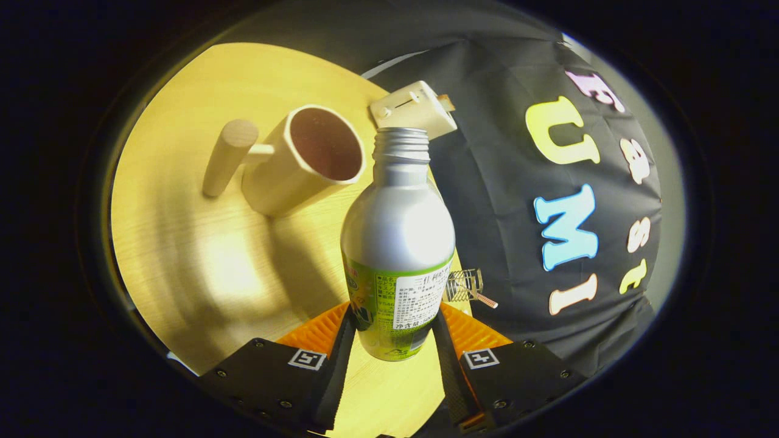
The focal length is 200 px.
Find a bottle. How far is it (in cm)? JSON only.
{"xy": [397, 243], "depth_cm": 8.1}
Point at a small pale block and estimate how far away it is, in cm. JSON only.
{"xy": [414, 108], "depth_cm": 37.2}
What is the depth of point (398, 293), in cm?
9.1
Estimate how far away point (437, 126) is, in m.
0.43
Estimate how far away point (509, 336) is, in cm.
72.1
